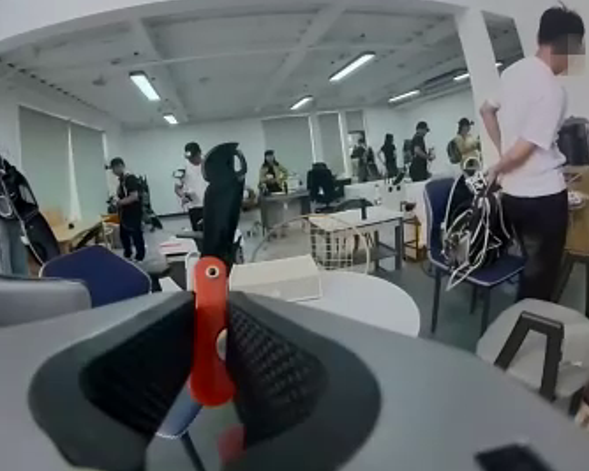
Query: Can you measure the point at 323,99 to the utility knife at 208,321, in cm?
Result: 546.8
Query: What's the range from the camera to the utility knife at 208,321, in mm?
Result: 108
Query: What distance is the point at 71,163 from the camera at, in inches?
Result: 139.7
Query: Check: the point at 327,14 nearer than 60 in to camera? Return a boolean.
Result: false
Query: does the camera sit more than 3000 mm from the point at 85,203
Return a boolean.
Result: true
